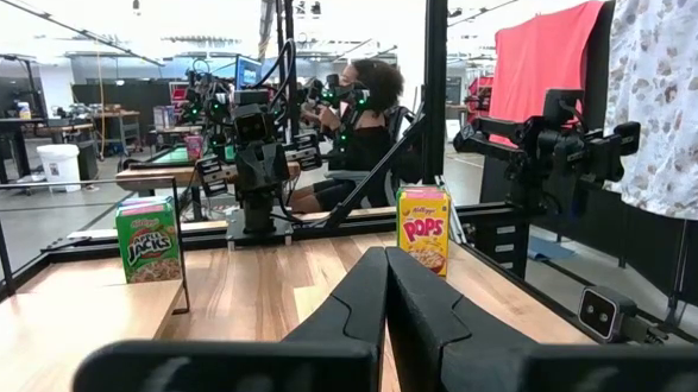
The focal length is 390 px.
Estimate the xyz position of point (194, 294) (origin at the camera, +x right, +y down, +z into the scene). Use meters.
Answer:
(-0.224, 0.142, 0.556)

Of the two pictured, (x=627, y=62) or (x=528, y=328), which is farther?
(x=627, y=62)

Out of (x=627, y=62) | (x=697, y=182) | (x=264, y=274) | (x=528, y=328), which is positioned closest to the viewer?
(x=528, y=328)

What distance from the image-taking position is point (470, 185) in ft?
12.130

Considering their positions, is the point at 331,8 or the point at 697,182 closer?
the point at 697,182

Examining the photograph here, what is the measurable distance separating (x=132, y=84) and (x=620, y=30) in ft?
15.249

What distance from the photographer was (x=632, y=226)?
6.956 feet

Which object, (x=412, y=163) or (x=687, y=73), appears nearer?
(x=412, y=163)

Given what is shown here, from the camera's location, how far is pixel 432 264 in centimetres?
61.6

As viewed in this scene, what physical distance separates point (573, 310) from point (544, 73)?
2.686 metres

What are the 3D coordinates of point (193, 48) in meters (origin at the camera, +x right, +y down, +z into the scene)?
(-1.800, -1.708, 4.453)

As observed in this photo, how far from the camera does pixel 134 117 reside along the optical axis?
4512mm

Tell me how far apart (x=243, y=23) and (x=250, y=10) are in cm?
16.5

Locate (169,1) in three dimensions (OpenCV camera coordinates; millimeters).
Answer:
(-2001, -2165, 4290)

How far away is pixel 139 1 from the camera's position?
13.941 feet

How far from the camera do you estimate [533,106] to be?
2837 mm

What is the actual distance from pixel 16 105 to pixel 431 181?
528.4cm

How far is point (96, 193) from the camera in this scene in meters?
4.230

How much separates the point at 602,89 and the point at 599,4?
527 mm

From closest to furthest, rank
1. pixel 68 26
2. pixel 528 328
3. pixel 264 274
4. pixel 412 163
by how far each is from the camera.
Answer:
pixel 528 328
pixel 264 274
pixel 412 163
pixel 68 26

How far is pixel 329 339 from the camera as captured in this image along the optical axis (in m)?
0.058

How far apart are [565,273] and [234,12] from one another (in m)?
4.206

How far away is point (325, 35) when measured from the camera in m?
4.382
